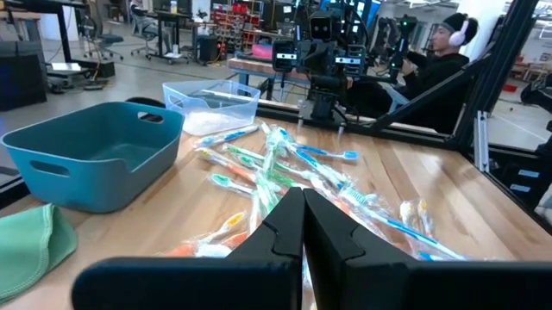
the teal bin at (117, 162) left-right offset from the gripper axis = left: 18.7cm
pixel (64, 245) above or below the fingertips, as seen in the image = below
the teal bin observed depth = 30.6cm
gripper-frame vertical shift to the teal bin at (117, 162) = down: 5.4cm
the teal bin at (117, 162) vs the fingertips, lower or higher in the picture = higher
